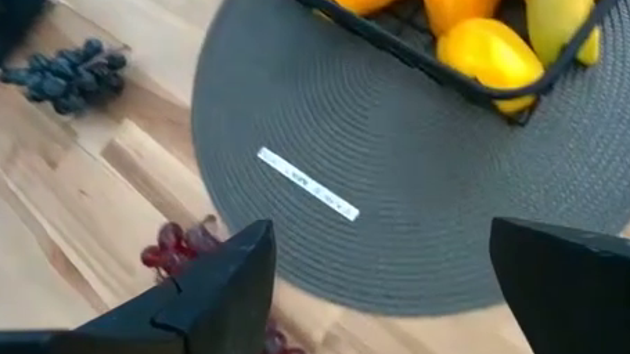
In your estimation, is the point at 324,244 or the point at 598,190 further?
the point at 324,244

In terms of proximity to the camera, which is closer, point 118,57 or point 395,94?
point 395,94

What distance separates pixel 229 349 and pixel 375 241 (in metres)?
0.246

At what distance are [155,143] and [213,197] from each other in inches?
3.43

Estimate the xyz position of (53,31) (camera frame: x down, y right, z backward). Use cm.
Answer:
(-16.6, -29.6, -51.7)

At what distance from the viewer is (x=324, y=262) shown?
1.065 ft

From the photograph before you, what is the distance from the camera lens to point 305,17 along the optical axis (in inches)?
15.14

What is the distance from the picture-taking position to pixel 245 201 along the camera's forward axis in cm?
36.3

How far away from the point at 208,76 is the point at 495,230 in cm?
35.3

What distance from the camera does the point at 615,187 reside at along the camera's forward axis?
0.263 metres

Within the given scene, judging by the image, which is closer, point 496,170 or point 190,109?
point 496,170

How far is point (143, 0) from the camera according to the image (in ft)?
1.551

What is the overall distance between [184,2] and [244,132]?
16.9 cm

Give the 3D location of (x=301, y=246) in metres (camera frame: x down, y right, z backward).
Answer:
(0.051, -0.010, -0.334)

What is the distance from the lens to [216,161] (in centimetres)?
38.3

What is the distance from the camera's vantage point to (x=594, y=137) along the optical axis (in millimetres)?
274

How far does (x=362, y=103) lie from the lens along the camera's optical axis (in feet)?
1.127

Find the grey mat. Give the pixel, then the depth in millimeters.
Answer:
[447,187], 303 millimeters
